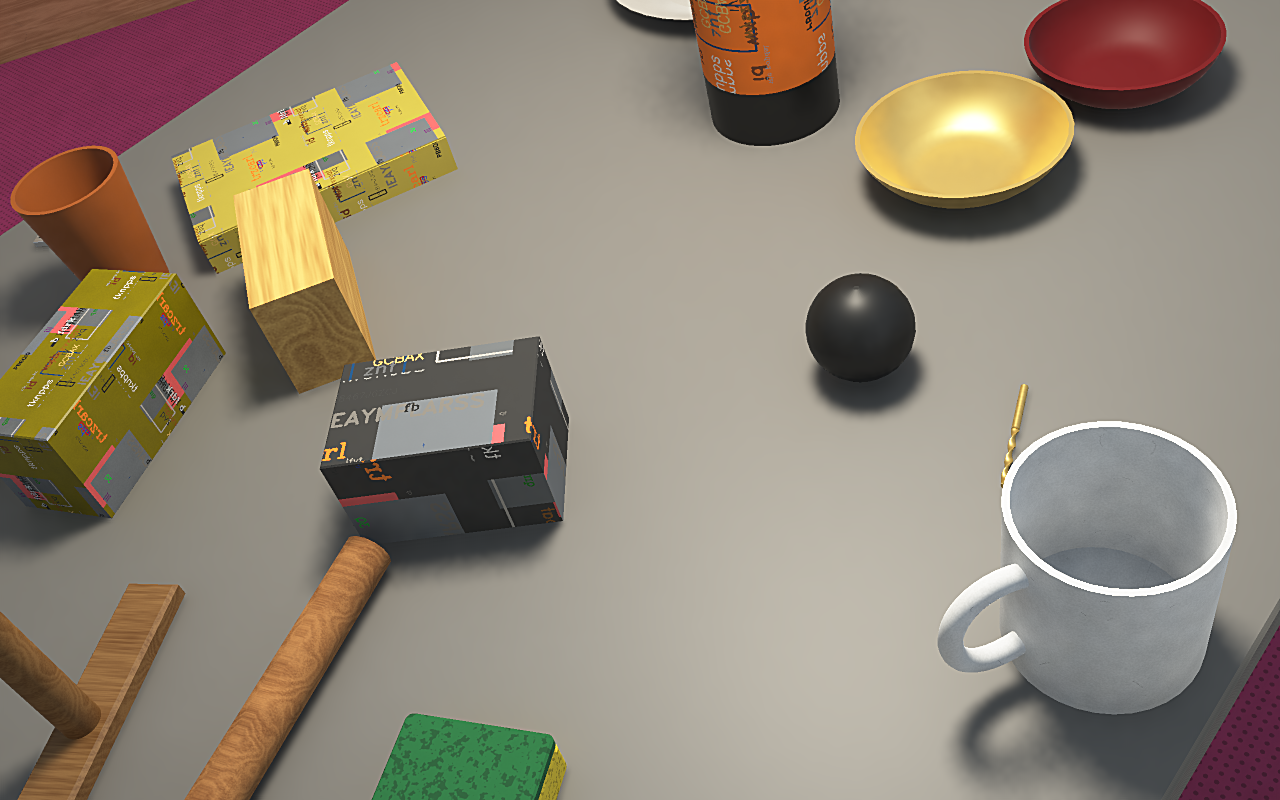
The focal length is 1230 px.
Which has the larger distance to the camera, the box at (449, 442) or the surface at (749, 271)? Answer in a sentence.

I think the surface at (749, 271).

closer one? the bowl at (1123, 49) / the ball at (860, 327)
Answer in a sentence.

The ball is the nearer one.

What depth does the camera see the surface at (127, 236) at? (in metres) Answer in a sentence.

The depth is 0.800 metres.

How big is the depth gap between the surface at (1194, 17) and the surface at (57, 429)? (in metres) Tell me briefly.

Around 0.118 metres, I think.

